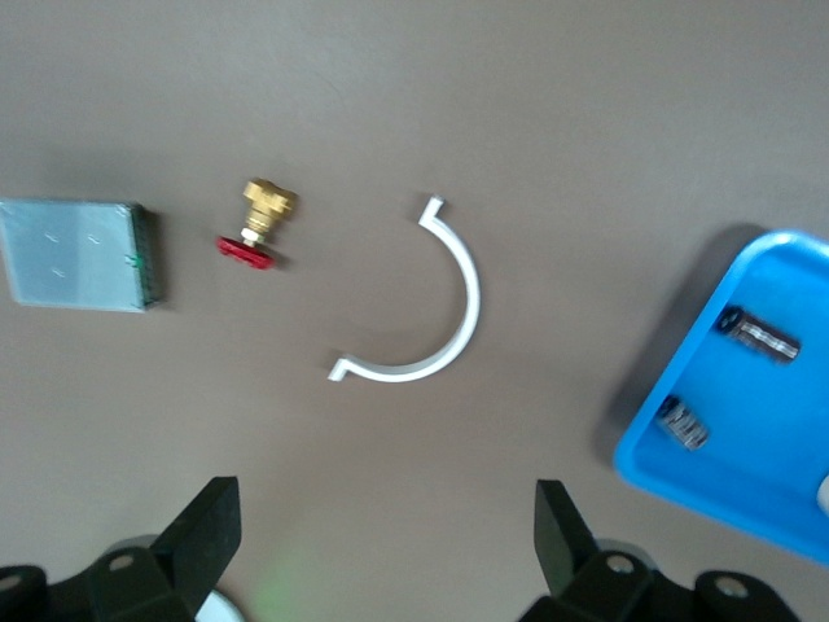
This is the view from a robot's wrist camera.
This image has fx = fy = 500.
> In a 180-degree rotated copy of this photo, is the gripper to the left of the small brown cylindrical electrolytic capacitor at pixel column 744, row 327?
no
> A sideways reach starts at the white C-shaped clamp at pixel column 409, row 372 and ends at the small brown cylindrical electrolytic capacitor at pixel column 744, row 327. Which image direction is that, left or right?
right
